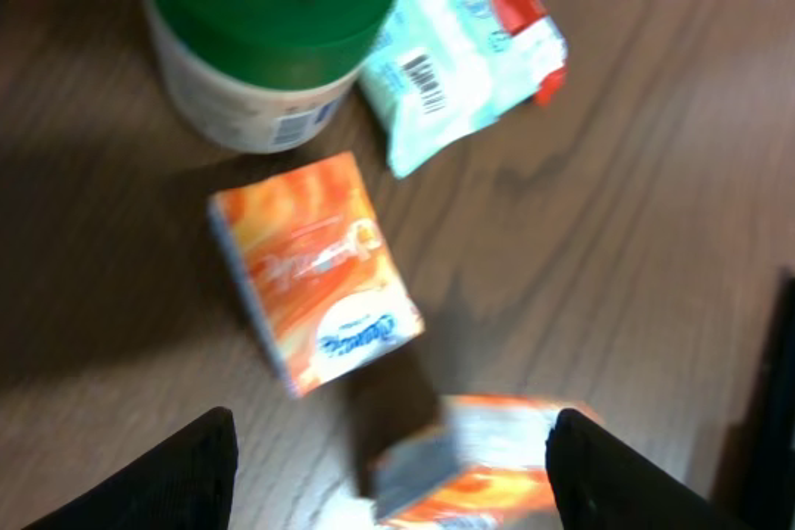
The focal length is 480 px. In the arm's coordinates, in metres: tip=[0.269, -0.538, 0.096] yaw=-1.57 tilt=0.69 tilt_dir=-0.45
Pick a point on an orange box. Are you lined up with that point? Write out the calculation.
Orange box: at (331, 308)
Going straight down, the gripper lands at: (315, 395)
Offset right in the picture ≈ 0.004 m
Offset up in the picture ≈ 0.029 m
Picture right, in the arm's axes = (cos(yaw), sin(yaw)) = (cos(-1.57), sin(-1.57)) = (0.001, -1.000)
Picture up, in the arm's axes = (-sin(yaw), cos(yaw)) = (1.000, 0.001)
Move = offset right × picture right + offset up × picture up = 0.004 × (0.001, -1.000) + 0.029 × (1.000, 0.001) = (0.029, -0.004) m
Goal = tip + move = (0.269, -0.538) + (0.029, -0.004) = (0.298, -0.542) m
Distance to move = √(0.029² + (-0.004)²) = 0.029 m
Lined up (within 0.02 m)? 0.029 ≥ 0.02, so no
